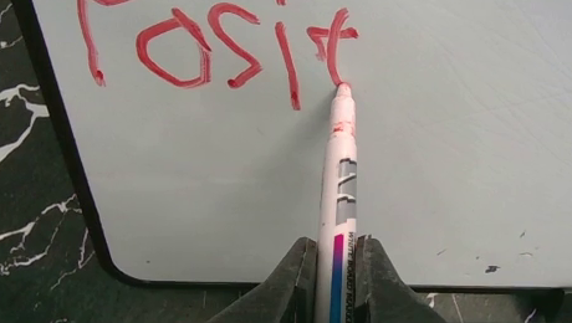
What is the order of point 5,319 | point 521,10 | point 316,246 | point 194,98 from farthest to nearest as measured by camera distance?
point 5,319
point 194,98
point 521,10
point 316,246

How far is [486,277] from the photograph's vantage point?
0.841 ft

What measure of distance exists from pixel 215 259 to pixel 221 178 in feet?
0.160

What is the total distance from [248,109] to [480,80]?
0.082 meters

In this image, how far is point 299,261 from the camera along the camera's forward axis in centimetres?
12.4

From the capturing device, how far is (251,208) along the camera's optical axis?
0.227 meters

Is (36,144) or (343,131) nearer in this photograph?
(343,131)

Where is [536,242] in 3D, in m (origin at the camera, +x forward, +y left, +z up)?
(0.239, -0.118, -0.038)

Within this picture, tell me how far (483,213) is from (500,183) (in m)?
0.018

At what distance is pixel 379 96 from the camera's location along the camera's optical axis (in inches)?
7.44

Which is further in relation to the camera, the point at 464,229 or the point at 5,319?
the point at 5,319

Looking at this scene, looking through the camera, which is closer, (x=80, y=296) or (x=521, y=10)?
(x=521, y=10)

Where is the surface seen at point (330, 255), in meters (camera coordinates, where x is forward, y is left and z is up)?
(0.135, -0.011, -0.024)

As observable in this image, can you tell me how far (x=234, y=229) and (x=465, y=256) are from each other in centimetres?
10.8

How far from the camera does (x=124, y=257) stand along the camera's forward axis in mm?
250

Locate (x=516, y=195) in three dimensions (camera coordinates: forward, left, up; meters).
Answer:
(0.219, -0.099, -0.015)

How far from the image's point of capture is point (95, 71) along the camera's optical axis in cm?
18.9

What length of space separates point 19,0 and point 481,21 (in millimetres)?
141

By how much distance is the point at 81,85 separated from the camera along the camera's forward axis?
192 mm

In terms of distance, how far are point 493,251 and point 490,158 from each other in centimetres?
6.0

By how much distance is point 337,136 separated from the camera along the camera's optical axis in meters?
0.165

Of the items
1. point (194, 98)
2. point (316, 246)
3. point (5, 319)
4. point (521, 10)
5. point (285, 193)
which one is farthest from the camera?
point (5, 319)

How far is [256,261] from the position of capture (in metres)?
0.248
